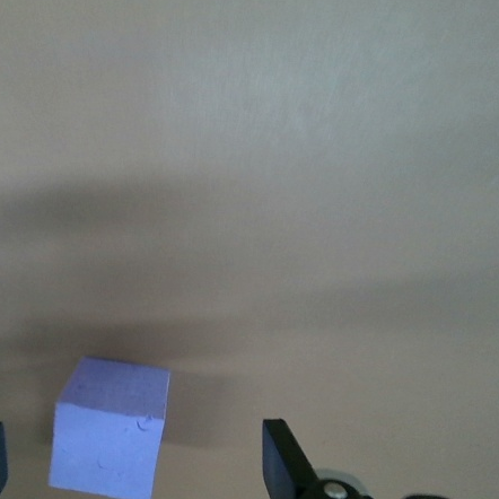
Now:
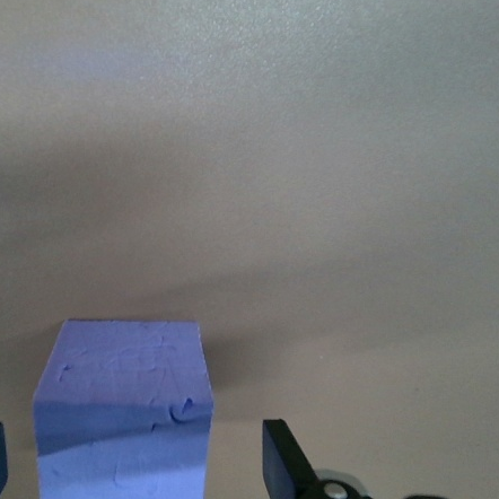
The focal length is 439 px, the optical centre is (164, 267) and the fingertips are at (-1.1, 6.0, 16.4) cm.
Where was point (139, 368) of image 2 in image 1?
[124, 393]
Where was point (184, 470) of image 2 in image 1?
[142, 462]
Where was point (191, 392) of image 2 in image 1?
[152, 412]
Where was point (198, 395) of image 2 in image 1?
[155, 415]
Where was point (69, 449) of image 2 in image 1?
[74, 437]
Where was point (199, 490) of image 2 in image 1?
[150, 477]
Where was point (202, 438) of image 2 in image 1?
[154, 442]
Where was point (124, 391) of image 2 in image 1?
[112, 406]
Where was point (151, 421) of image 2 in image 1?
[125, 427]
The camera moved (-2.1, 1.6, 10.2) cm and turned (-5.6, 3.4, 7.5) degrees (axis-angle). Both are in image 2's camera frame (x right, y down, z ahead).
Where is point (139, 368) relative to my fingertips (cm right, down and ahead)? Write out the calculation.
Same point in image 1: (124, 393)
Lens distortion: small
With the camera's turn undone = (124, 393) rotated by (5.6, -3.4, -7.5) degrees = (113, 354)
Shift in x = 113 − 139 = -26 px
Pixels from centre = 113 − 164 = -51 px
Depth = (focal length × move right − pixels from centre × move ahead) ÷ shift = (439 × (-2.1) − (-51) × 10.2) ÷ (-26) = (-921.9 − (-520.2)) ÷ (-26) = -401.7 ÷ (-26) = 15.4 cm
Right of the camera = (x − centre x) × depth ÷ focal length = (139 − 164) × 15.4 ÷ 439 = -0.9 cm
Down from the camera = (y − centre y) × depth ÷ focal length = (368 − 267) × 15.4 ÷ 439 = 3.5 cm
From the fingertips = (right, down, depth) − fingertips = (-0.9, 3.5, 15.4) − (-1.1, 6.0, 16.4) = (0.2, -2.5, -1.0) cm
Would the fingertips close on that exact spot? no
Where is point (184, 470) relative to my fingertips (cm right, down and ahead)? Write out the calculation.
Same point in image 1: (142, 462)
Lens distortion: small
With the camera's turn undone = (142, 462) rotated by (5.6, -3.4, -7.5) degrees = (139, 416)
Shift in y = 416 − 470 = -54 px
Pixels from centre = 416 − 267 = 149 px
Depth = (focal length × move down − pixels from centre × move ahead) ÷ shift = (439 × 1.6 − 149 × 10.2) ÷ (-54) = (702.4 − 1519.8) ÷ (-54) = -817.4 ÷ (-54) = 15.1 cm
Right of the camera = (x − centre x) × depth ÷ focal length = (184 − 164) × 15.1 ÷ 439 = 0.7 cm
Down from the camera = (y − centre y) × depth ÷ focal length = (470 − 267) × 15.1 ÷ 439 = 7.0 cm
From the fingertips = (right, down, depth) − fingertips = (0.7, 7.0, 15.1) − (-1.1, 6.0, 16.4) = (1.8, 1.0, -1.3) cm
Would the fingertips close on that exact spot? yes
